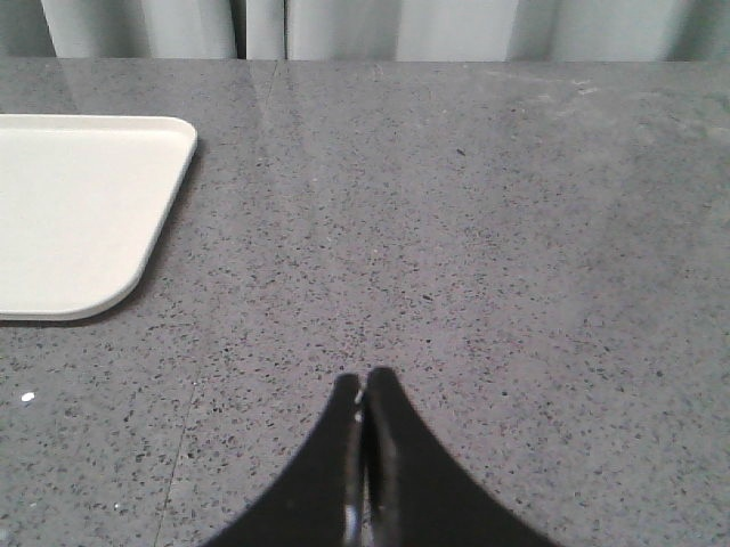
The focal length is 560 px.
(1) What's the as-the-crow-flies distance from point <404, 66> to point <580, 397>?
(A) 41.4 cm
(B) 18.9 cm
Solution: A
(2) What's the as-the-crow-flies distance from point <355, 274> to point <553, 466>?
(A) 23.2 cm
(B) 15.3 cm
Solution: B
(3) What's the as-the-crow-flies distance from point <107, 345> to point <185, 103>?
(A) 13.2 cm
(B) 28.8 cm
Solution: B
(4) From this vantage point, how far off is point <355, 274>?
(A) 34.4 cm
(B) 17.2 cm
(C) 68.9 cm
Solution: A
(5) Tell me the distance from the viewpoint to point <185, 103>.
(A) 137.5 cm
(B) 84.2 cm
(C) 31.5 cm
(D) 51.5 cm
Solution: D
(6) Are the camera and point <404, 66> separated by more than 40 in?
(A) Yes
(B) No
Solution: B
